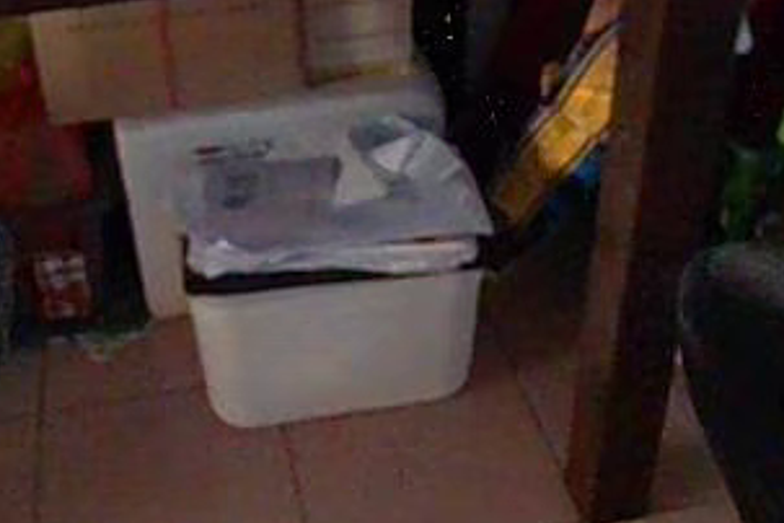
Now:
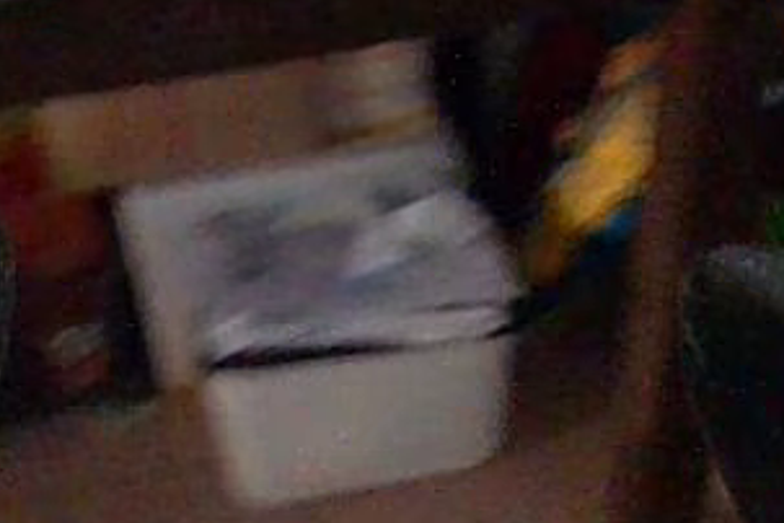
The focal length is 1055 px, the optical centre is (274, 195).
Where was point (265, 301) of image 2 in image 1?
[250, 229]
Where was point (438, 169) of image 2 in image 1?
[419, 112]
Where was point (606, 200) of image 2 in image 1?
[581, 144]
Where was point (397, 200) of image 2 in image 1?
[379, 139]
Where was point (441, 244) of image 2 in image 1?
[419, 181]
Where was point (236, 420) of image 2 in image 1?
[220, 343]
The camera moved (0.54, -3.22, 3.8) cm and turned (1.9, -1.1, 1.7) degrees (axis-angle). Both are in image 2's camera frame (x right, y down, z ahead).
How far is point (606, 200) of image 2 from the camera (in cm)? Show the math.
Same point in image 1: (581, 144)
Lens distortion: small
Corrected for the turn = (581, 144) rotated by (-1.9, 1.1, -1.7) degrees = (602, 169)
Shift in y = 169 - 200 = -31 px
Pixels from centre = 169 - 195 = -26 px
Depth = (focal length · move down - pixels from centre · move ahead) / shift = (1055 · (-3.22) - (-26) · 3.8) / (-31) = (-3397.1 - (-98.8)) / (-31) = -3298.3 / (-31) = 106.4 cm
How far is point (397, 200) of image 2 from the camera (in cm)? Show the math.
Same point in image 1: (379, 139)
Lens distortion: small
Corrected for the turn = (379, 139) rotated by (-1.9, 1.1, -1.7) degrees = (398, 171)
Shift in y = 171 - 200 = -29 px
Pixels from centre = 171 - 195 = -24 px
Depth = (focal length · move down - pixels from centre · move ahead) / shift = (1055 · (-3.22) - (-24) · 3.8) / (-29) = (-3397.1 - (-91.2)) / (-29) = -3305.9 / (-29) = 114.0 cm
